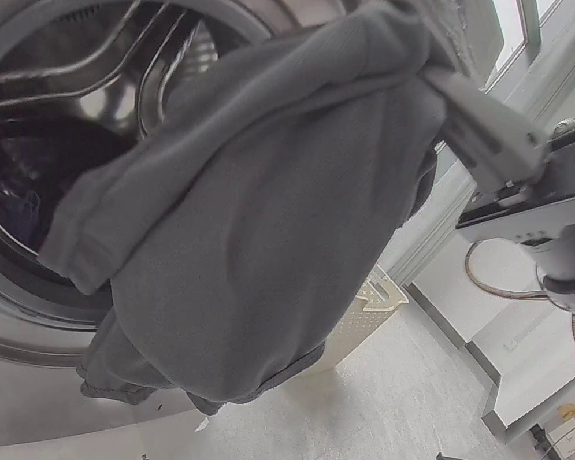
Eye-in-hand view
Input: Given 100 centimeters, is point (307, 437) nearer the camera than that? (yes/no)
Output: Yes
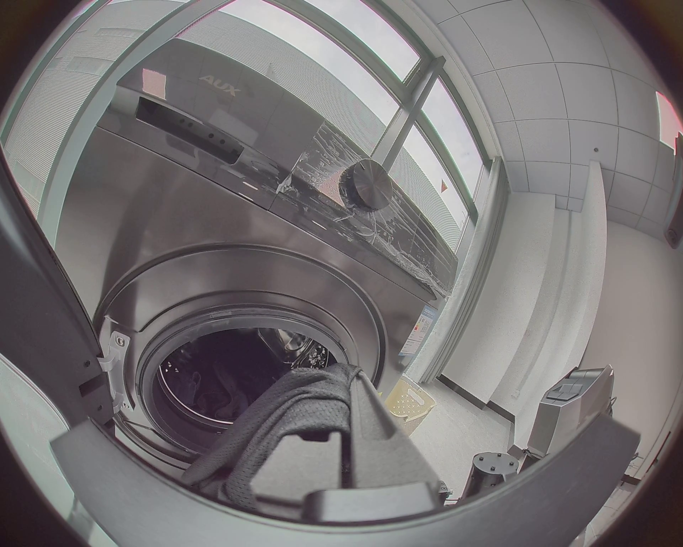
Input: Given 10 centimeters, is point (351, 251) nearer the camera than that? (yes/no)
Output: No
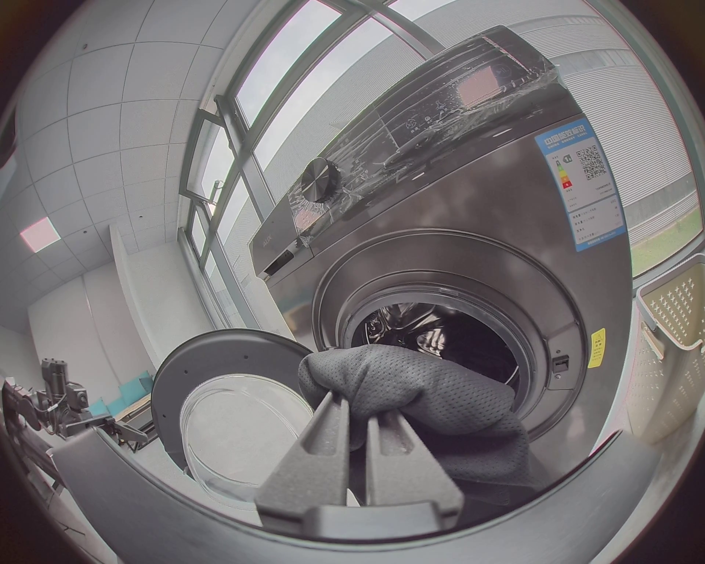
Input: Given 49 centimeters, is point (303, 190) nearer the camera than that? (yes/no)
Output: Yes
